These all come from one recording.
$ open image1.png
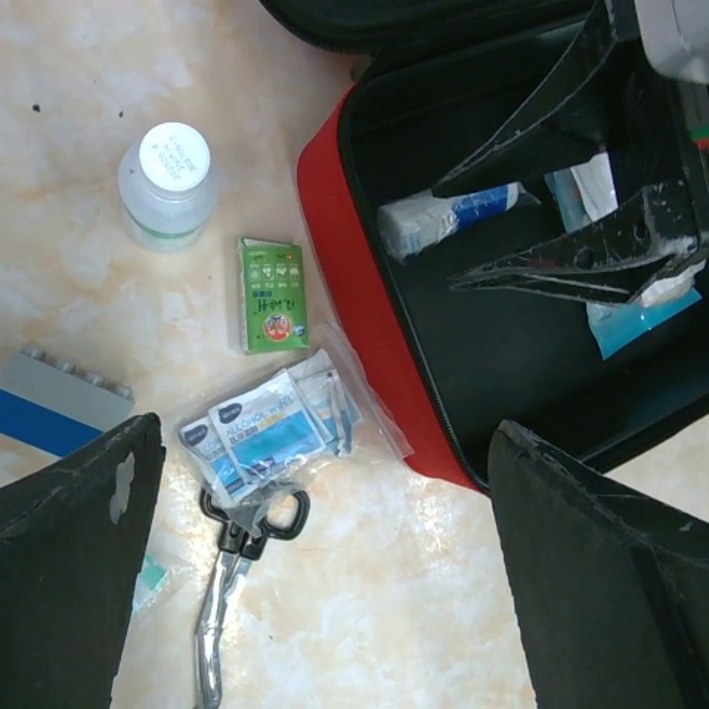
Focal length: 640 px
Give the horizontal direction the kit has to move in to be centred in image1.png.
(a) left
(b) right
(a) left

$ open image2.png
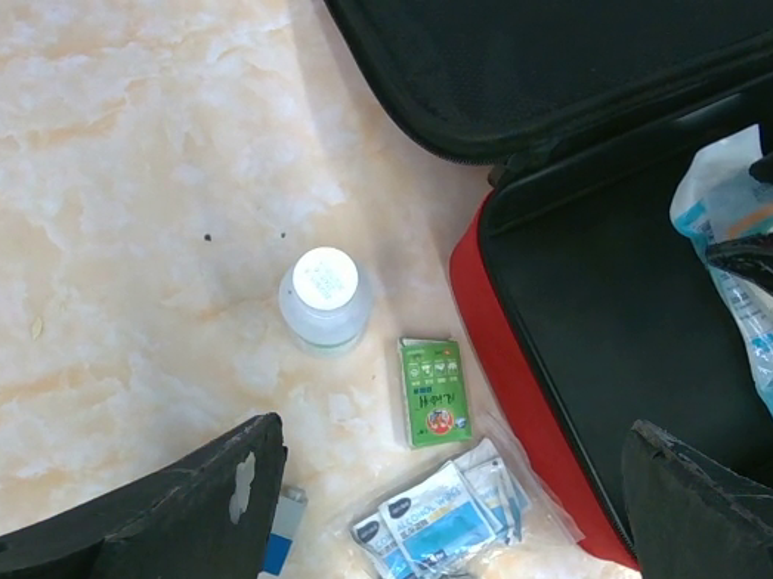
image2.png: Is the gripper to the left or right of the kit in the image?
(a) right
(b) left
(b) left

